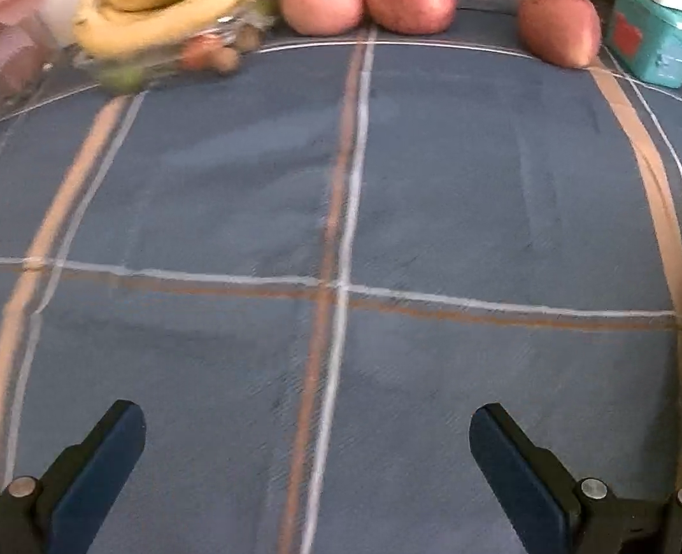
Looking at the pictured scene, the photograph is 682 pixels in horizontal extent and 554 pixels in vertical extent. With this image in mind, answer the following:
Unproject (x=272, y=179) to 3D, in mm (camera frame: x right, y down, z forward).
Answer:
(-41, -60, 232)

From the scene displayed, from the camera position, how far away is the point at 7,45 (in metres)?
0.278

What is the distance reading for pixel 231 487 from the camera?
15.8 centimetres

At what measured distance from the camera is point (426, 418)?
0.541ft

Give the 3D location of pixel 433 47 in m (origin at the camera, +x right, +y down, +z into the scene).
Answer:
(0.080, -0.188, 0.277)

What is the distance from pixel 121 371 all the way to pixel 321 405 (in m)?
0.114

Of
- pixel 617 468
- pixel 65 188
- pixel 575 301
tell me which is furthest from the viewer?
pixel 65 188

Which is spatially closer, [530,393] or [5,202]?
[530,393]

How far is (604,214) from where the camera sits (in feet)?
0.642

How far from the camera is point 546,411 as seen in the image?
15.8cm

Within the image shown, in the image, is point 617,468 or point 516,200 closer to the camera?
point 617,468

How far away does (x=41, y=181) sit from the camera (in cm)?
27.3

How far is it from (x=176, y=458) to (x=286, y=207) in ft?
0.491

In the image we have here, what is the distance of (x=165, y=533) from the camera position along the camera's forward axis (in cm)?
14.8

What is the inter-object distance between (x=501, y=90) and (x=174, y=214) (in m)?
0.245

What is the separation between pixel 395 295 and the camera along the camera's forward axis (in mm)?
191

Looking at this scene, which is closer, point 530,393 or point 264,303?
point 530,393

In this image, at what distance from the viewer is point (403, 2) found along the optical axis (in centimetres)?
26.0

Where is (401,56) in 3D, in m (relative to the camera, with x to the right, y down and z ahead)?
(0.051, -0.173, 0.272)

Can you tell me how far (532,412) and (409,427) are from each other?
0.195 feet

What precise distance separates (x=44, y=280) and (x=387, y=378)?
24.3cm

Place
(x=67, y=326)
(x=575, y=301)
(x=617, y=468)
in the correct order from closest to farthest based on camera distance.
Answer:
(x=617, y=468) → (x=575, y=301) → (x=67, y=326)

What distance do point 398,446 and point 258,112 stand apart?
9.25 inches
